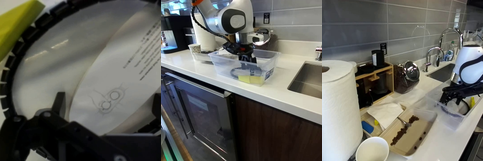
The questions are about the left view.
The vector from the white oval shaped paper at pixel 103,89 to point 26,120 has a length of 7.3 cm.
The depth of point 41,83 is 14.8 cm.
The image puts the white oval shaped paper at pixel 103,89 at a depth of 14.9 cm.
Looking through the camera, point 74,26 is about 12.9 cm away.
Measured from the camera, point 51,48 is 13.6 cm away.
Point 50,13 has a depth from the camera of 11.5 cm.
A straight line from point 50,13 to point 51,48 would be 3.0 cm long.
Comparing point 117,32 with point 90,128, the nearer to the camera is point 117,32.
